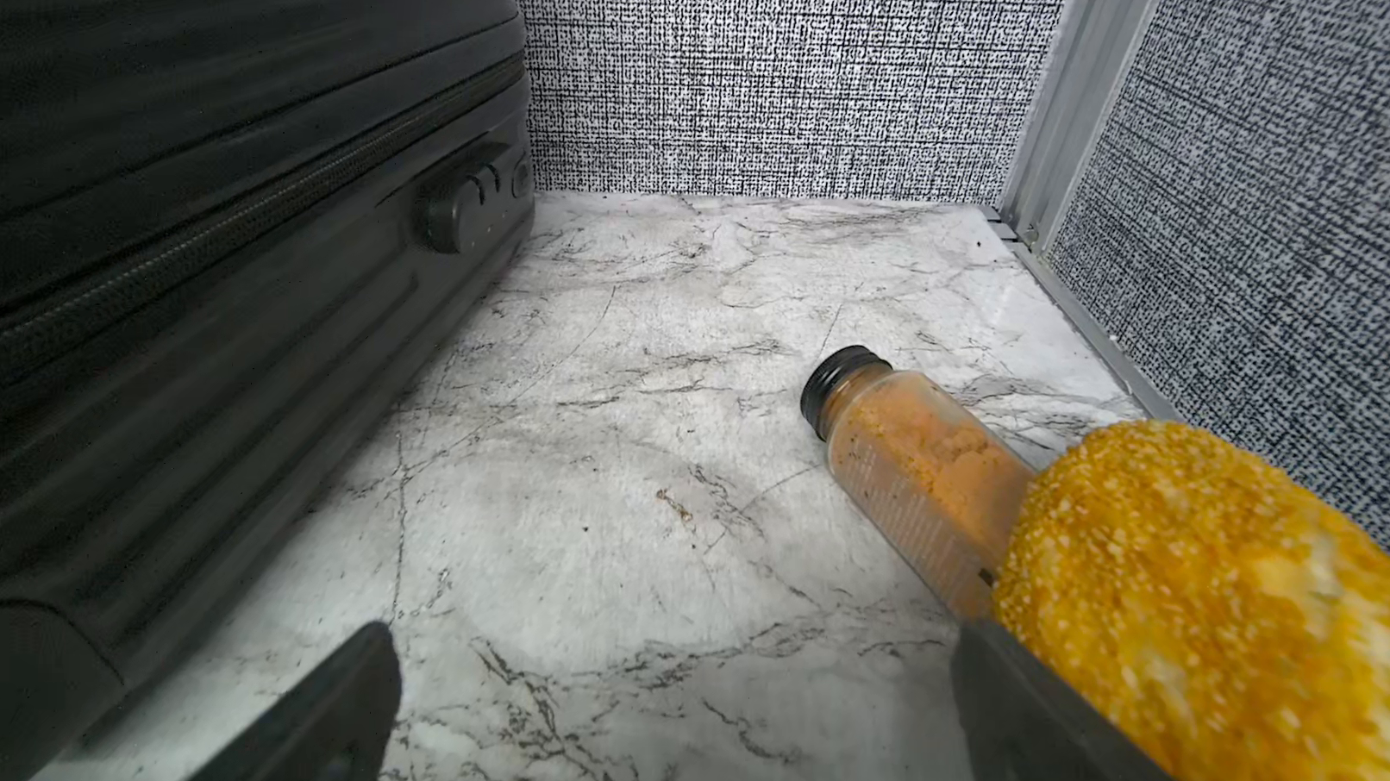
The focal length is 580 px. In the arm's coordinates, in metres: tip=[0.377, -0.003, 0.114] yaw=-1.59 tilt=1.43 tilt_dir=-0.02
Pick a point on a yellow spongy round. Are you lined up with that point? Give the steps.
Yellow spongy round: at (1217, 616)
Where the gripper would land, going straight down: below the picture
Offset right in the picture: about 0.110 m
Offset up in the picture: about 0.018 m
Picture right, in the arm's axes = (cos(yaw), sin(yaw)) = (cos(-1.59), sin(-1.59)) = (-0.019, -1.000)
Picture up, in the arm's axes = (-sin(yaw), cos(yaw)) = (1.000, -0.019)
Move = offset right * picture right + offset up * picture up = 0.110 * (-0.019, -1.000) + 0.018 * (1.000, -0.019) = (0.016, -0.110) m
Target = tip + move = (0.377, -0.003) + (0.016, -0.110) = (0.393, -0.113) m
Distance to move = sqrt(0.016^2 + (-0.110)^2) = 0.111 m
Lined up (within 0.02 m)? 0.111 >= 0.02, so no
